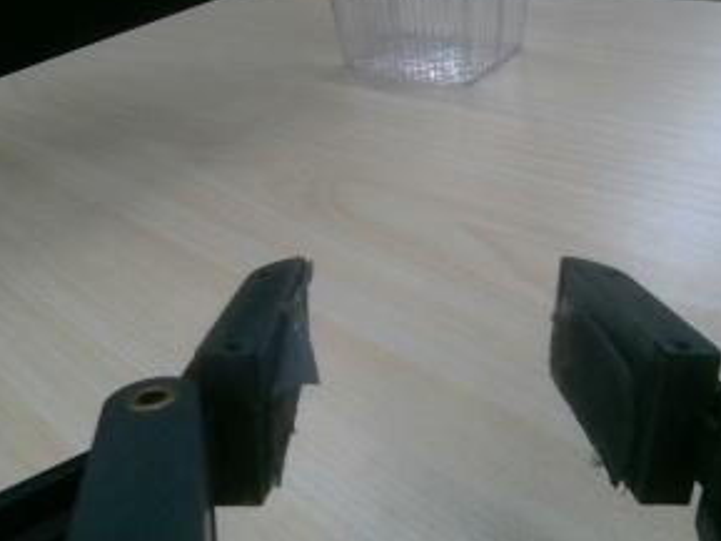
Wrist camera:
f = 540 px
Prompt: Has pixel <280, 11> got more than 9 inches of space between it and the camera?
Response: Yes.

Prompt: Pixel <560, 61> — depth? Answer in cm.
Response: 33.9 centimetres.

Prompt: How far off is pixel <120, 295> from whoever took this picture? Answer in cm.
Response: 21.9 centimetres.

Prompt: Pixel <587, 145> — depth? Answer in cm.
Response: 25.8 centimetres.

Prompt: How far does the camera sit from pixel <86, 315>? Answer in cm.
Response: 21.3 centimetres.

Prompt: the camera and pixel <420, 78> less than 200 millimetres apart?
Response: No.

